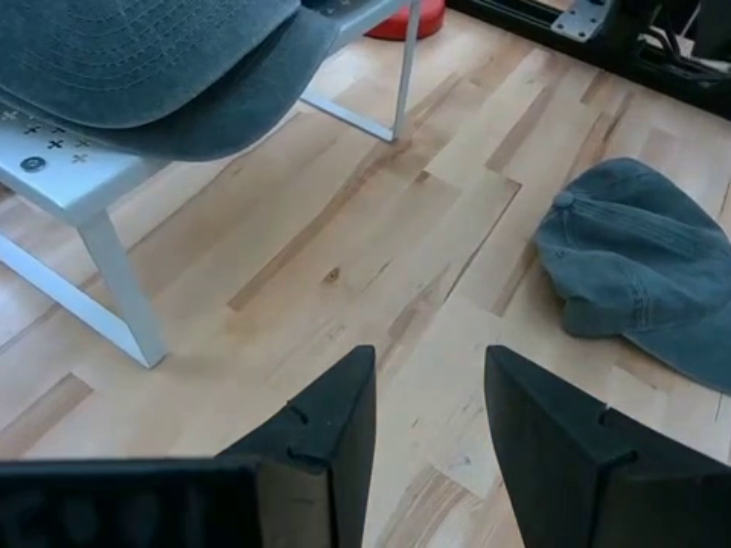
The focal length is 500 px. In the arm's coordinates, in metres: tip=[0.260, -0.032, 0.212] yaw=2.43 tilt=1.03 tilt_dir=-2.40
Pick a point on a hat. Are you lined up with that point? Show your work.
Hat: at (655, 283)
Going straight down, the gripper lands: below the picture
Gap right in the picture ≈ 0.239 m
Gap up in the picture ≈ 0.187 m
Picture right, in the arm's axes = (cos(yaw), sin(yaw)) = (cos(2.43), sin(2.43)) = (-0.757, 0.653)
Picture up, in the arm's axes = (-sin(yaw), cos(yaw)) = (-0.653, -0.757)
Move = gap right · picture right + gap up · picture up = 0.239 · (-0.757, 0.653) + 0.187 · (-0.653, -0.757) = (-0.303, 0.015) m
Target = tip + move = (0.260, -0.032) + (-0.303, 0.015) = (-0.043, -0.017) m
Length of the move = √((-0.303)² + 0.015²) = 0.303 m
Lined up (within 0.02 m)? 0.303 ≥ 0.02, so no
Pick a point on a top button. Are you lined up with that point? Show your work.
Top button: at (564, 198)
Going straight down, the gripper lands: below the picture
Gap right in the picture ≈ 0.184 m
Gap up in the picture ≈ 0.280 m
Picture right, in the arm's axes = (cos(yaw), sin(yaw)) = (cos(2.43), sin(2.43)) = (-0.757, 0.653)
Picture up, in the arm's axes = (-sin(yaw), cos(yaw)) = (-0.653, -0.757)
Move = gap right · picture right + gap up · picture up = 0.184 · (-0.757, 0.653) + 0.280 · (-0.653, -0.757) = (-0.322, -0.092) m
Target = tip + move = (0.260, -0.032) + (-0.322, -0.092) = (-0.062, -0.124) m
Length of the move = √((-0.322)² + (-0.092)²) = 0.335 m
Lined up (within 0.02 m)? 0.335 ≥ 0.02, so no
